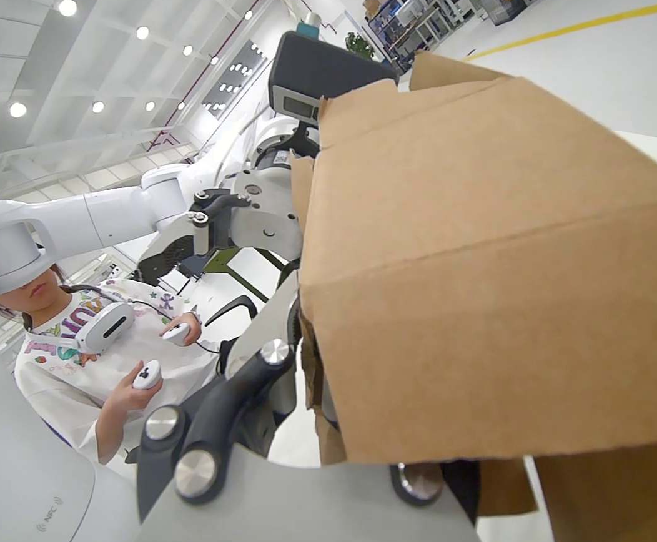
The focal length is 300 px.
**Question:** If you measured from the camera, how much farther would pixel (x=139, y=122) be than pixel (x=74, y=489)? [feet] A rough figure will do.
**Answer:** Close to 18 ft.

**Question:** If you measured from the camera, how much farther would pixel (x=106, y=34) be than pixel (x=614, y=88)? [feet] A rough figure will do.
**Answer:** Close to 9 ft.

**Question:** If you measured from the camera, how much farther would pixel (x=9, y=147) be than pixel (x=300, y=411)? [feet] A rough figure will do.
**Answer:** Close to 11 ft.

